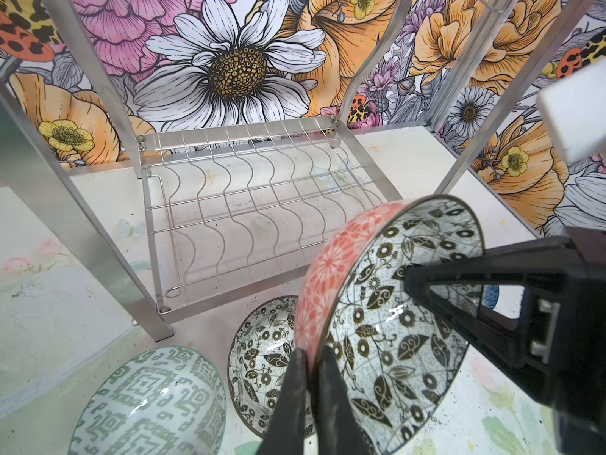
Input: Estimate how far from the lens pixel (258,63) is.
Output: Its depth is about 446mm.
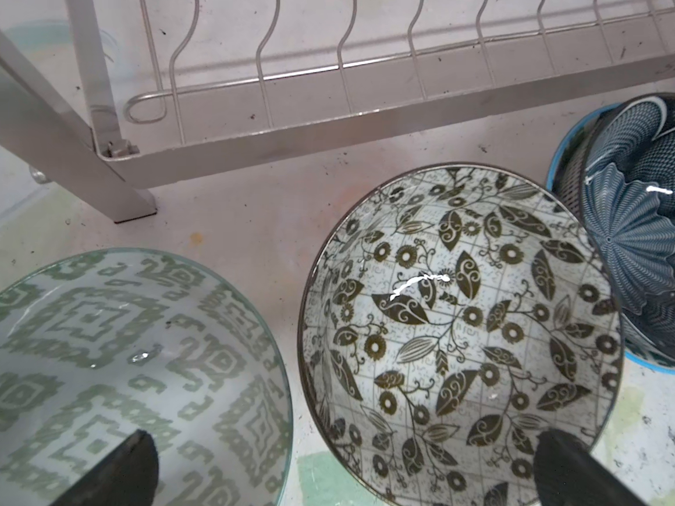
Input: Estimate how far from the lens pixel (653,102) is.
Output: Its depth is about 175mm.
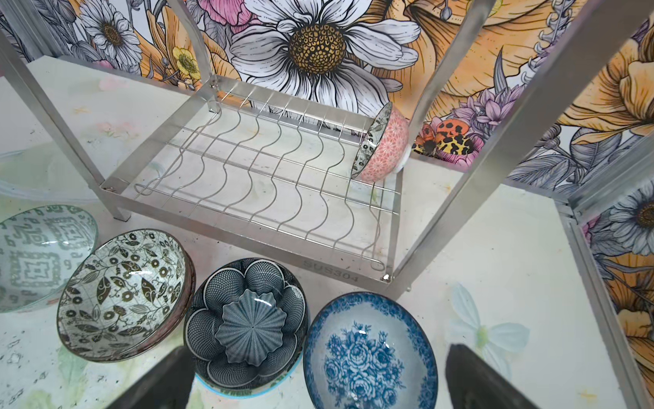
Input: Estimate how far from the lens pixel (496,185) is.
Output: Its depth is about 174mm.
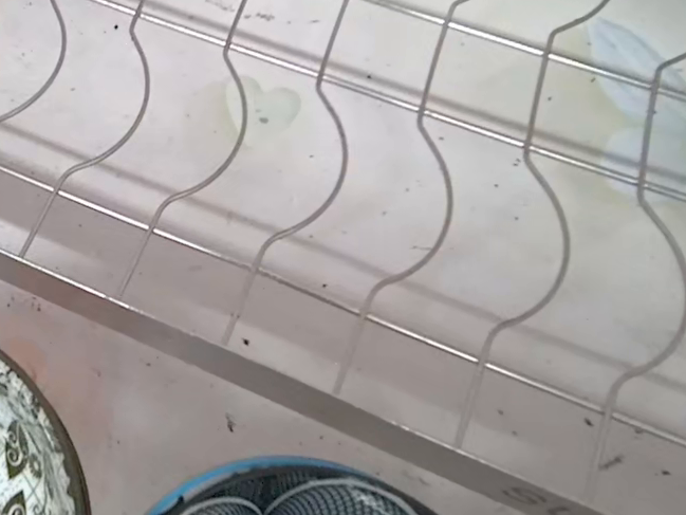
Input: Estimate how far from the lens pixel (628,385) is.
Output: Its depth is about 316mm.
